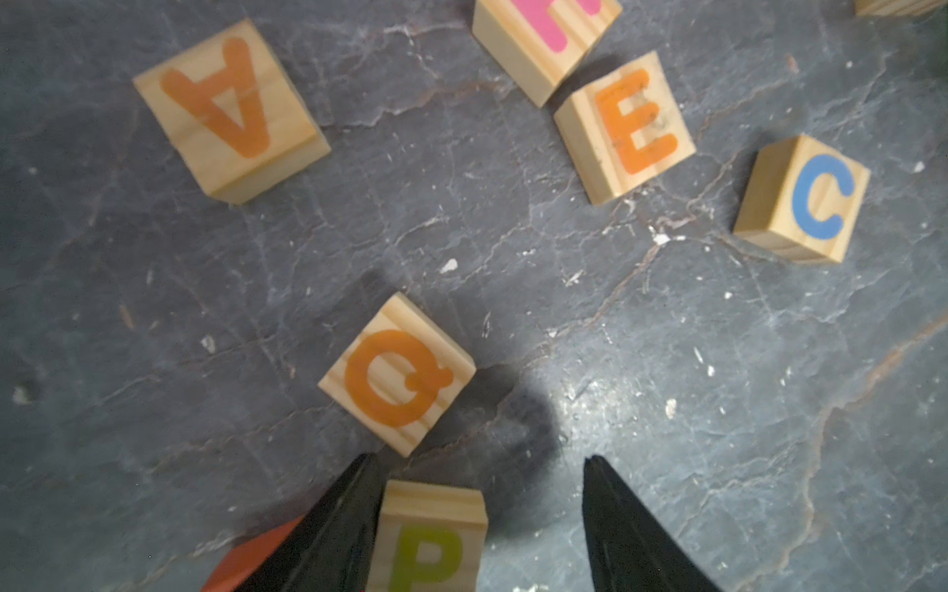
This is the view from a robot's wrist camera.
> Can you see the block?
yes
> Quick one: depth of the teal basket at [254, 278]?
I don't see any teal basket in this image.
